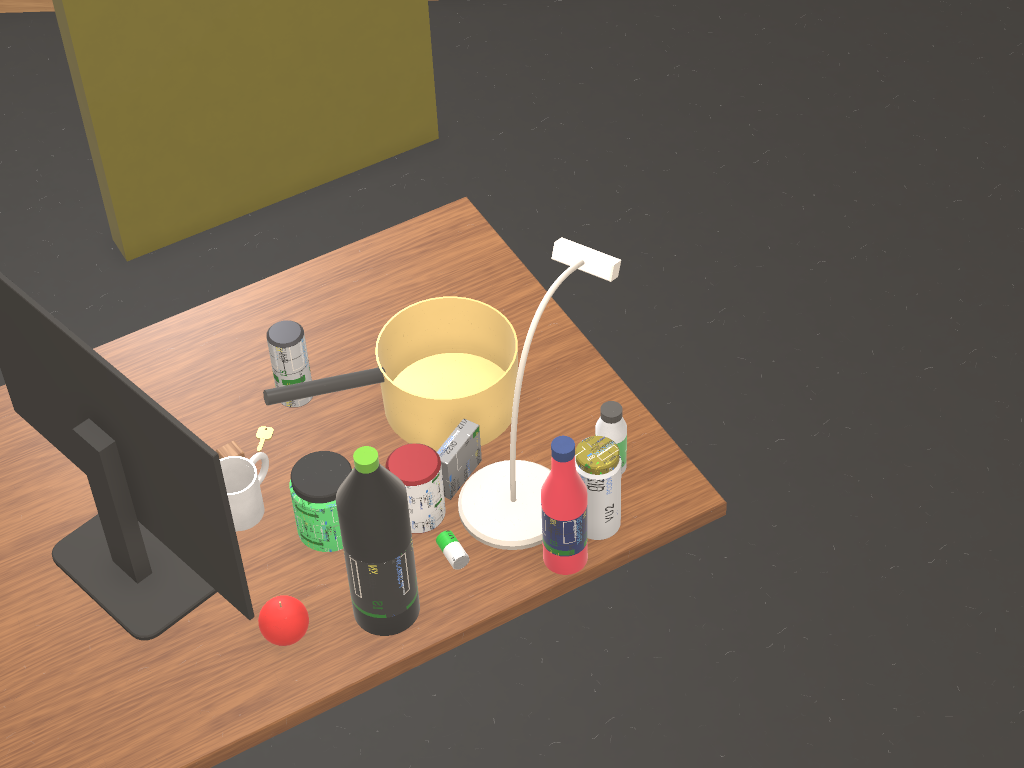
- the monitor located at (124, 478) observed depth (m): 2.5
- true distance the jar located at (601, 484) to the monitor located at (124, 478) (m): 0.6
- camera-to-key located at (264, 436) distance (m): 2.8
